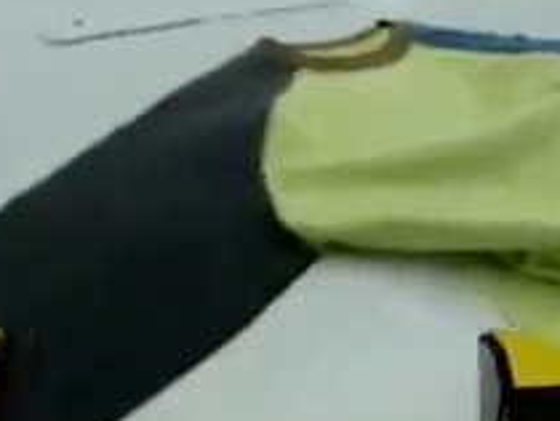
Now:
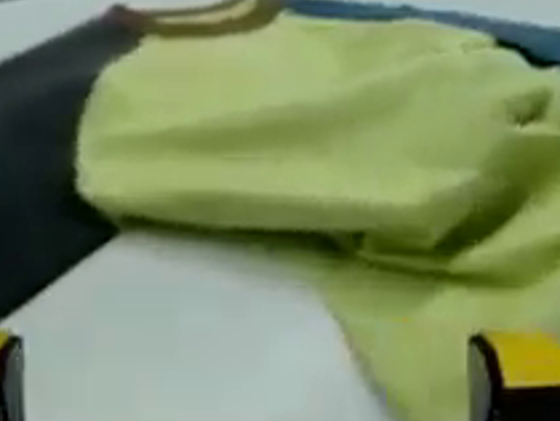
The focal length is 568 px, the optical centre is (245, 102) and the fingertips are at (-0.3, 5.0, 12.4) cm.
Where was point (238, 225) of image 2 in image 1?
[424, 247]
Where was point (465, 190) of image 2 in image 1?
out of view
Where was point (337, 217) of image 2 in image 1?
[504, 238]
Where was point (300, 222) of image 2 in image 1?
[474, 243]
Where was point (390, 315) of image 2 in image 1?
[546, 321]
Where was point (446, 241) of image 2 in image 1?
out of view
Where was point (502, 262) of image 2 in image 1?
out of view
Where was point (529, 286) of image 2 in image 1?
out of view
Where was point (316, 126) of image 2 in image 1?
[480, 158]
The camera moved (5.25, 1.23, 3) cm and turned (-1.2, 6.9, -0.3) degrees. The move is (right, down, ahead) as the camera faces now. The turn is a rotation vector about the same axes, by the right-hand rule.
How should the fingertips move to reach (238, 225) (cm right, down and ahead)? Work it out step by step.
In image 1: (424, 247)
Lens distortion: too large to triangulate
Estimated depth ≈ 22.0 cm
Right of the camera = (x − centre x) × depth / focal length = (238 − 245) × 22.0 / 568 = -0.3 cm
Down from the camera = (y − centre y) × depth / focal length = (225 − 102) × 22.0 / 568 = 4.8 cm
Offset = (right, down, depth) − fingertips = (-0.3, 4.8, 22.0) − (-0.3, 5.0, 12.4) = (0.0, -0.2, 9.6) cm
Would closing now pinch that exact spot? no
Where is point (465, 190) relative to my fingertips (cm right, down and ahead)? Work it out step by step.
In image 1: out of view, so can't triangulate
Estimated depth ≈ 21.5 cm
Right of the camera ≈ 8.8 cm
Down from the camera ≈ 3.5 cm
Offset = (right, down, depth) − fingertips = (8.8, 3.5, 21.5) − (-0.3, 5.0, 12.4) = (9.1, -1.5, 9.1) cm
Would closing now pinch that exact spot? no
